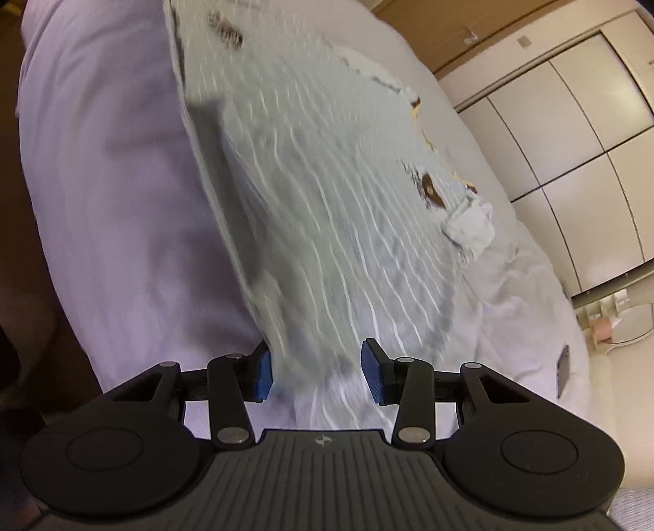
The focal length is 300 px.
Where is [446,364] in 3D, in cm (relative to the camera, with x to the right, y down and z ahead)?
(12.1, 8.5, 27.6)

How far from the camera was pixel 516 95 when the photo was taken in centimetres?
154.9

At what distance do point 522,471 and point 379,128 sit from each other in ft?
1.467

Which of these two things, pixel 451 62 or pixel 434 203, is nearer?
pixel 434 203

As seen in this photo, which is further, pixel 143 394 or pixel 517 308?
pixel 517 308

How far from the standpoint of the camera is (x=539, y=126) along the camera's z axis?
1.535m

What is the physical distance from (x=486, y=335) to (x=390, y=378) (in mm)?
374

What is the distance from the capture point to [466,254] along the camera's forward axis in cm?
44.8

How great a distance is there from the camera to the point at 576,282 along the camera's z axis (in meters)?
1.662

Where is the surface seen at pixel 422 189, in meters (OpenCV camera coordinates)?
(0.144, -0.130, 0.416)

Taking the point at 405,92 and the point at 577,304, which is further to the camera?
the point at 577,304

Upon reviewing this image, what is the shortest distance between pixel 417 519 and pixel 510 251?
790 millimetres

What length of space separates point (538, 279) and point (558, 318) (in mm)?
120

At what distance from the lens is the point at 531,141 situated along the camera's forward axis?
5.274 ft

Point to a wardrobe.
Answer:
(572, 143)

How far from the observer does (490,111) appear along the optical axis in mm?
1702

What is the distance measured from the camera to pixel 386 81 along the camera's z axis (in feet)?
1.801

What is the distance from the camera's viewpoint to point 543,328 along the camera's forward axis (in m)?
0.478
